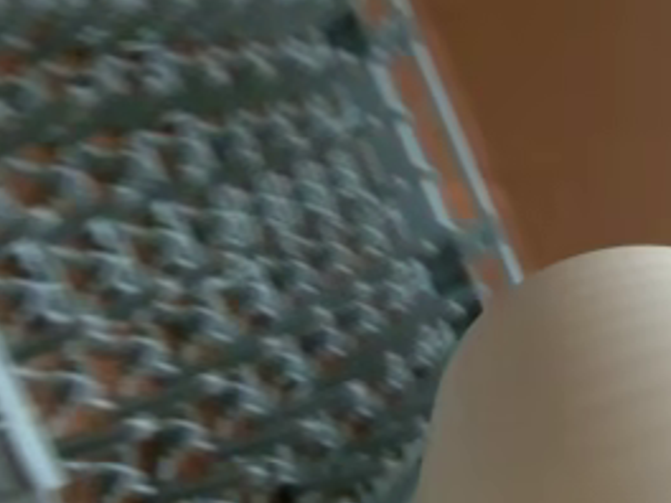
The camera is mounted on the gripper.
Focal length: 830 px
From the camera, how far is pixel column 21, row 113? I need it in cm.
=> 48.5 cm
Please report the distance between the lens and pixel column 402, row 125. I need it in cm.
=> 73.8 cm
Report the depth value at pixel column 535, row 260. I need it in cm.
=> 102.1 cm
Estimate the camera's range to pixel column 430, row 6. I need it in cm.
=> 101.0 cm
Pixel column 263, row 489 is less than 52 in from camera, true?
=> yep
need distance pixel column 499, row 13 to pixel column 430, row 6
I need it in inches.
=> 3.5 in
